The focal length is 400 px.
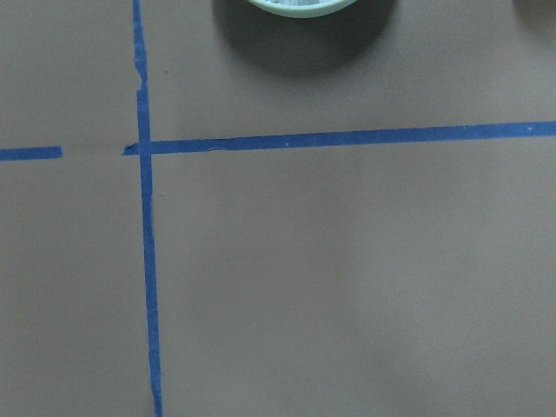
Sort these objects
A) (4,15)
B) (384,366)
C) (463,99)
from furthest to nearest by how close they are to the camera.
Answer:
(4,15) > (384,366) > (463,99)

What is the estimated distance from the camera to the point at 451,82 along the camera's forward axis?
28.3 centimetres

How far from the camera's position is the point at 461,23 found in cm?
27.9

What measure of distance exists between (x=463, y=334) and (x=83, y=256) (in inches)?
11.92

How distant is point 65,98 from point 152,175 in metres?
0.095

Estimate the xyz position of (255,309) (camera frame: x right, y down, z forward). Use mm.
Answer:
(-18, 80, 314)

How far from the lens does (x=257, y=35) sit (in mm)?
299

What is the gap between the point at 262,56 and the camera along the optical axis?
0.983 feet

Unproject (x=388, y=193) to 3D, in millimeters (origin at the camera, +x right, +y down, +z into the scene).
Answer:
(80, -10, 294)

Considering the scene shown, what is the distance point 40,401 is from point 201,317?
0.168 meters

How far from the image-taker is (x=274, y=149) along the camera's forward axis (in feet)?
0.995

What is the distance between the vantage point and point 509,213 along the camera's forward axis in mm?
284

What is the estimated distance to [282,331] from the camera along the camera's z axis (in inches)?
12.30

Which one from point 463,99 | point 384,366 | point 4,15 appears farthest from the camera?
point 4,15

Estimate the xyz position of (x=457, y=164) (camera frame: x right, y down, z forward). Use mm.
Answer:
(127, -30, 286)

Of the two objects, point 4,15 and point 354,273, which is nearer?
point 354,273

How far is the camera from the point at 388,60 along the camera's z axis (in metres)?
0.288

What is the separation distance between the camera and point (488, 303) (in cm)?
29.0

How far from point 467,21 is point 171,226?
0.263 m

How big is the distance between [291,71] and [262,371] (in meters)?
0.232

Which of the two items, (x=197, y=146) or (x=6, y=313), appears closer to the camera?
(x=197, y=146)

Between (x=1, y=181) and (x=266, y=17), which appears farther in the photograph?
(x=1, y=181)

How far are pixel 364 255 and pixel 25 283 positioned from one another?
283 millimetres
